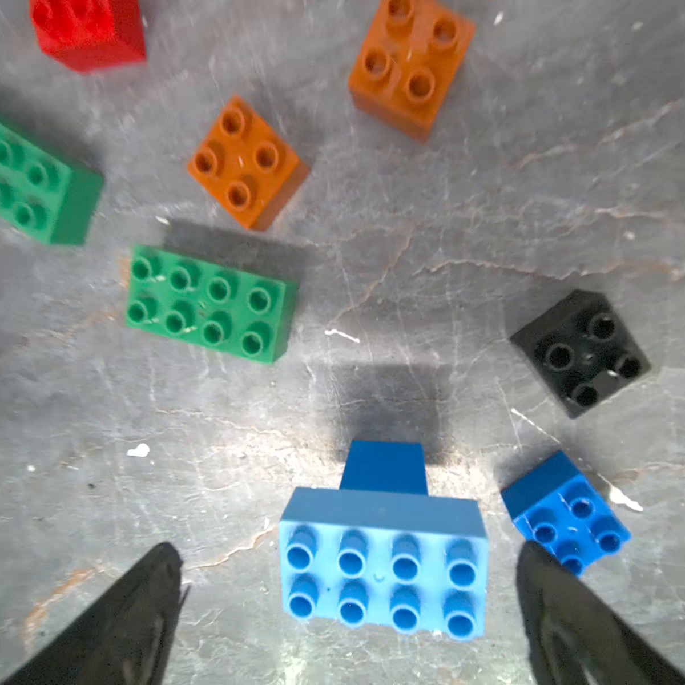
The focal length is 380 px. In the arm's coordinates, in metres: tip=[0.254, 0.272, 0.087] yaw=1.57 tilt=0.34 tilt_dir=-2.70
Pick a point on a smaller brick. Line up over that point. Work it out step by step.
Smaller brick: at (382, 468)
Where the gripper would land: (376, 440)
Gap right in the image ≈ 0.004 m
Gap up in the image ≈ -0.006 m
Image right, in the arm's axes = (cos(yaw), sin(yaw)) = (cos(1.57), sin(1.57)) = (0.001, 1.000)
Image up, in the arm's axes = (-sin(yaw), cos(yaw)) = (-1.000, 0.001)
Move = gap right * image right + gap up * image up = 0.004 * (0.001, 1.000) + (-0.006) * (-1.000, 0.001) = (0.006, 0.004) m
Goal = tip + move = (0.254, 0.272) + (0.006, 0.004) = (0.260, 0.276) m
Length of the move = sqrt(0.006^2 + 0.004^2) = 0.007 m
Lined up to begin with (within 0.02 m)? 0.007 < 0.02, so yes
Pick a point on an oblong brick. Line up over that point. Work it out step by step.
Oblong brick: at (381, 569)
Where the gripper would land: (376, 440)
Gap right in the image ≈ 0.006 m
Gap up in the image ≈ -0.021 m
Image right, in the arm's axes = (cos(yaw), sin(yaw)) = (cos(1.57), sin(1.57)) = (0.001, 1.000)
Image up, in the arm's axes = (-sin(yaw), cos(yaw)) = (-1.000, 0.001)
Move = gap right * image right + gap up * image up = 0.006 * (0.001, 1.000) + (-0.021) * (-1.000, 0.001) = (0.021, 0.006) m
Goal = tip + move = (0.254, 0.272) + (0.021, 0.006) = (0.275, 0.278) m
Length of the move = sqrt(0.021^2 + 0.006^2) = 0.022 m
Lined up to begin with (within 0.02 m)? 0.022 >= 0.02, so no
